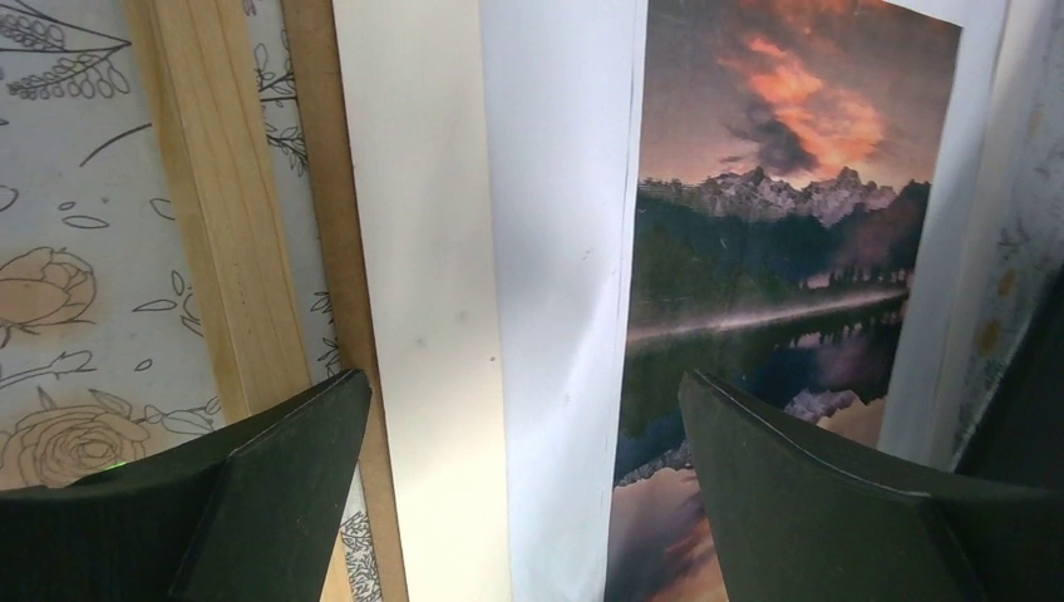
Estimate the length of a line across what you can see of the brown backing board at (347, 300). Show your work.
Real size ≈ 1.0 cm
Opposite edges: (329, 303), (369, 297)
Size in pixels = √((369 − 329)² + (303 − 297)²) = 40 px
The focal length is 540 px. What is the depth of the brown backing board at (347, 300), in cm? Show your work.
Distance from the camera = focal length × real size ÷ size in pixels = 540 × 1.0 ÷ 40 = 13.5 cm
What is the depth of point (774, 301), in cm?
23.7
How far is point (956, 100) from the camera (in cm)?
27.8
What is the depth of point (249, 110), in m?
0.123
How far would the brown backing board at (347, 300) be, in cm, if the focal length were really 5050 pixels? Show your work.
Distance from the camera = focal length × real size ÷ size in pixels = 5050 × 1.0 ÷ 40 = 126.2 cm
